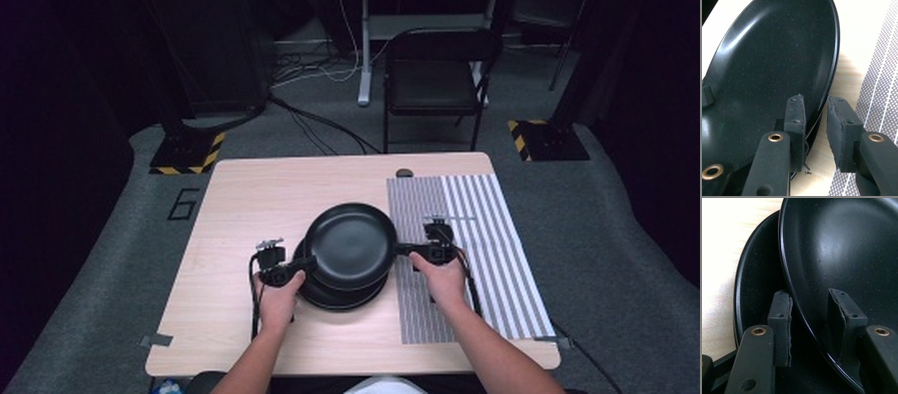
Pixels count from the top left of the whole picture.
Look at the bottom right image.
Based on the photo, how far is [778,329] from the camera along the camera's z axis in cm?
7.5

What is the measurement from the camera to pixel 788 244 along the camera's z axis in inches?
4.05

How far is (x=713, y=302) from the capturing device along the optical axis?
4.66 inches

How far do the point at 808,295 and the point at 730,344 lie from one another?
60mm

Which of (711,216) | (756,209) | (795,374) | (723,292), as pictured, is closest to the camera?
(795,374)

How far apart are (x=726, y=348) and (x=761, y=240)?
0.07m

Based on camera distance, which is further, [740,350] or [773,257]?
[773,257]

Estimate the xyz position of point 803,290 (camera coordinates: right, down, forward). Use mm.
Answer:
(2, -3, 102)

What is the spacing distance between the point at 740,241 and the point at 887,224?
14.5 centimetres

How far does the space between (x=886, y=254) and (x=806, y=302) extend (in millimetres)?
114

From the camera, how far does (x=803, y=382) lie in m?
0.09

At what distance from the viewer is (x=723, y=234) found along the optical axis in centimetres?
14.6

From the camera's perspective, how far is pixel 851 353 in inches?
3.06

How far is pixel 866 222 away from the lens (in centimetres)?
16.8

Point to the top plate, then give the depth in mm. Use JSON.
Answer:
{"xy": [876, 259], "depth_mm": 164}

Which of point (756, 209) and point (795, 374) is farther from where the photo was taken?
point (756, 209)

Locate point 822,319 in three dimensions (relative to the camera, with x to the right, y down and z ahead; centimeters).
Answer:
(1.3, 1.4, 10.3)

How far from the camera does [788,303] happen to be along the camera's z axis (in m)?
0.09
